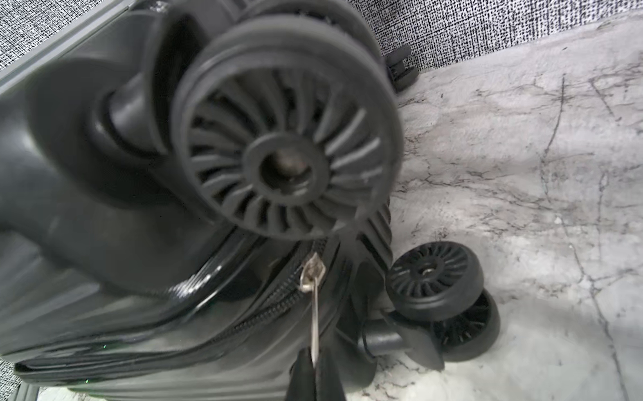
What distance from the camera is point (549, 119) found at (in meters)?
0.230

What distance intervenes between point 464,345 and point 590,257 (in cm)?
8.8

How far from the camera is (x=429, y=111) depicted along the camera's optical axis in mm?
338

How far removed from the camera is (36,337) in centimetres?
9.4

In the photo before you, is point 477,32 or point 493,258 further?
point 477,32

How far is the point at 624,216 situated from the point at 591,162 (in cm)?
4.5

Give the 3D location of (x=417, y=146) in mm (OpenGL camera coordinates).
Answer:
(105, 56, -310)

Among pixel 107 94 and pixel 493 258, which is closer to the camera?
pixel 107 94

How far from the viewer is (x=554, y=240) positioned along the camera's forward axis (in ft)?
0.562

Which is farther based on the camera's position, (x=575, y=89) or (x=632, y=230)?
(x=575, y=89)

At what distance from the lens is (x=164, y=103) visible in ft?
0.202

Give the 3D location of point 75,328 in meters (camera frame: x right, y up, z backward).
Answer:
(-0.083, -0.041, -0.090)

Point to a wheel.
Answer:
(290, 142)

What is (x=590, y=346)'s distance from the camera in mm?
133

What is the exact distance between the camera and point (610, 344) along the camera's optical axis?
0.425ft

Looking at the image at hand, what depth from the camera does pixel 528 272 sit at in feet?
0.550

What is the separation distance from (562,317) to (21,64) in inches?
34.35

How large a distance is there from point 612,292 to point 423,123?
0.753 feet
